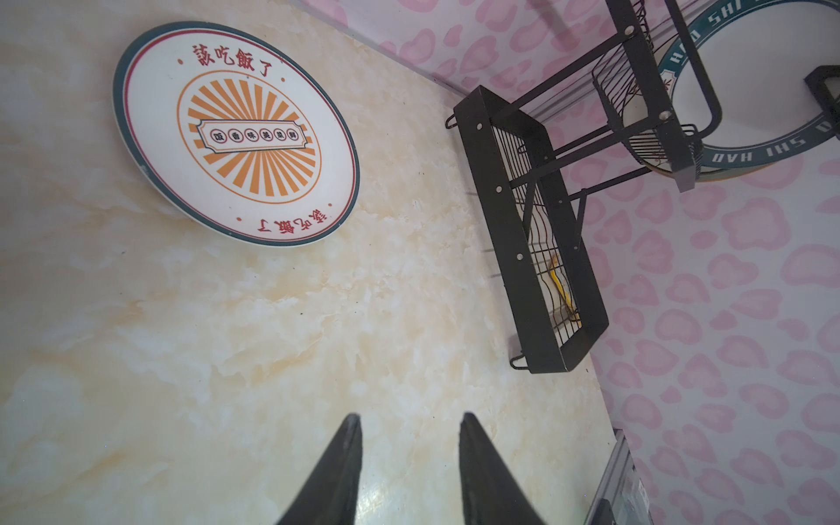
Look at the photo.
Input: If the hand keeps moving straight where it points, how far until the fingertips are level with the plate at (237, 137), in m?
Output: 0.203m ahead.
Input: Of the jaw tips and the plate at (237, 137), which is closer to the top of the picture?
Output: The plate at (237, 137) is nearer the top of the picture than the jaw tips.
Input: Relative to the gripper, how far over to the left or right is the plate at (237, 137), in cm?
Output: Maybe 13.9cm left.
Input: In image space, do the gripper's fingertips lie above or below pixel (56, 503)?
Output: The gripper's fingertips appear above pixel (56, 503) in the photo.
